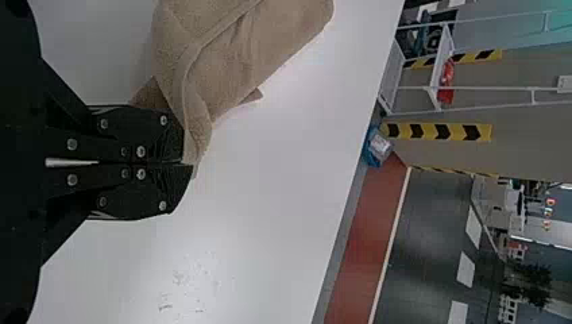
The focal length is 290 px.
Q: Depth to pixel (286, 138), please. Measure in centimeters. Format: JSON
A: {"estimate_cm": 45.6}
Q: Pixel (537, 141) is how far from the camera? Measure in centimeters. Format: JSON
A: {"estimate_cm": 183.1}
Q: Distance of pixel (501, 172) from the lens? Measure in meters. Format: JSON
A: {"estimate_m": 2.401}
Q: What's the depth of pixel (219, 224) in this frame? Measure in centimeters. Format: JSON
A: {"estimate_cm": 37.5}
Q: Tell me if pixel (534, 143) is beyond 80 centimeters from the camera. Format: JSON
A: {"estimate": true}
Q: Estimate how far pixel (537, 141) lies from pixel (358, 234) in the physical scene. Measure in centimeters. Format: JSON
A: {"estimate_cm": 136.3}
